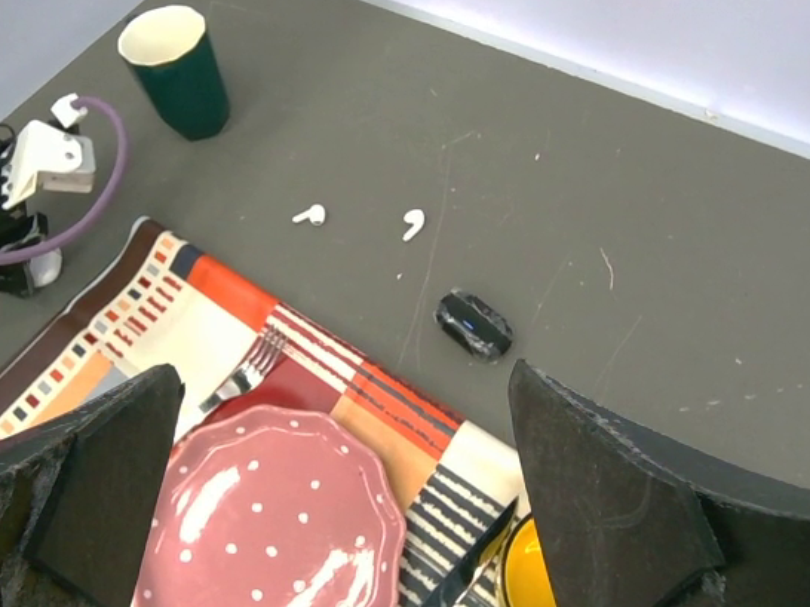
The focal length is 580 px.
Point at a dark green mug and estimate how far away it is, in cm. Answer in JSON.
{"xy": [166, 48], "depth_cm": 56.2}
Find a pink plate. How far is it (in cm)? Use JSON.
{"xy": [278, 537], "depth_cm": 41.7}
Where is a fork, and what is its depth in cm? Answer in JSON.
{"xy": [261, 358], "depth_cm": 49.1}
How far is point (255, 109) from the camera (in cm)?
64.1
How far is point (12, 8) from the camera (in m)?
0.68
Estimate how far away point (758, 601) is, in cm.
6.0
